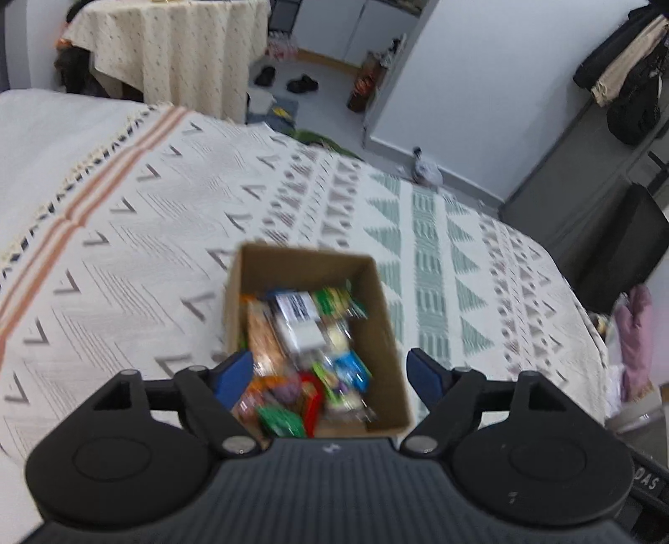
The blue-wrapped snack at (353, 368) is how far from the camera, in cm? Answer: 31.0
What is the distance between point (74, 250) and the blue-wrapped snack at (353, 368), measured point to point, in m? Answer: 0.411
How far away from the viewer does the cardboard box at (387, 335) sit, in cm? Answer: 31.2
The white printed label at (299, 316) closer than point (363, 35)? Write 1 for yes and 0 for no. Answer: 1
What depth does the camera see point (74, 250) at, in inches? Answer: 13.0
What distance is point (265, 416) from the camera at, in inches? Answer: 10.7
